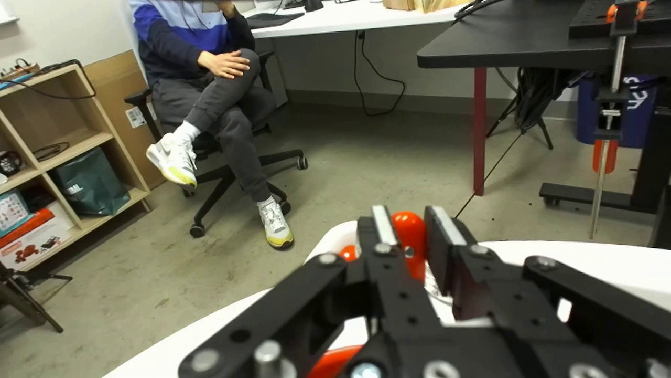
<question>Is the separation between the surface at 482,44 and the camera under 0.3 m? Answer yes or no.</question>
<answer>No</answer>
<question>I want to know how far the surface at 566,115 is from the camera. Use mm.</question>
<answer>About 2099 mm</answer>
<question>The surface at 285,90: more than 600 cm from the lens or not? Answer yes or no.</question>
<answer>No</answer>
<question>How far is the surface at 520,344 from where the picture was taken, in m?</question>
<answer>About 0.082 m</answer>
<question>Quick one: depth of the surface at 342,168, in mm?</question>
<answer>About 2136 mm</answer>
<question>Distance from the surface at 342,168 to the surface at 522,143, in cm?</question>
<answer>About 94.9 cm</answer>
